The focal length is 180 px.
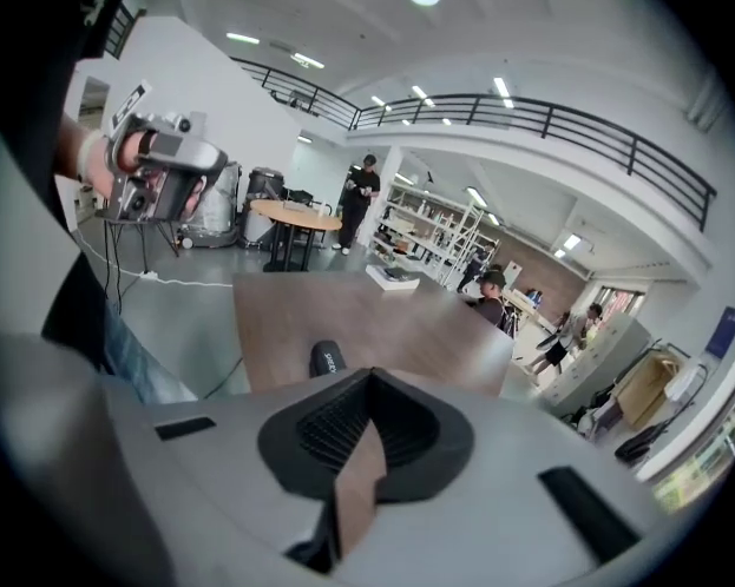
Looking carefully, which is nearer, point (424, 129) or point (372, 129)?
point (424, 129)

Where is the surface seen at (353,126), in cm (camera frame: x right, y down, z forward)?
(-49.6, -552.0, 457.3)

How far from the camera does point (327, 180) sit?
636.8 cm

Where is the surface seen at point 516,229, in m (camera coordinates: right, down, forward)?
(5.435, -2.311, 5.162)

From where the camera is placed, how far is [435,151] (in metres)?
2.635

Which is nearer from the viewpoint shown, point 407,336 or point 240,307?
point 240,307

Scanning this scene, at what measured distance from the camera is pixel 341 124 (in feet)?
14.931

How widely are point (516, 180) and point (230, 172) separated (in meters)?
4.564

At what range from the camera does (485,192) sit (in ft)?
12.496

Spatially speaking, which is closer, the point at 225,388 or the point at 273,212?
the point at 225,388

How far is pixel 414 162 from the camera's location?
3880 mm

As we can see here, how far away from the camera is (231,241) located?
82.47 inches

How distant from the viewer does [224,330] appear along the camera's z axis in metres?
1.165

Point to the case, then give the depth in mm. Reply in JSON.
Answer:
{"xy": [327, 357], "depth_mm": 358}

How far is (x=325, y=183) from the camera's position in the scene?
6393 mm

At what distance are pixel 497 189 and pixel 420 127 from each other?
7.539 feet

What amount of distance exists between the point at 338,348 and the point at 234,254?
8.072 ft

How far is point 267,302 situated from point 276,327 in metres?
0.104
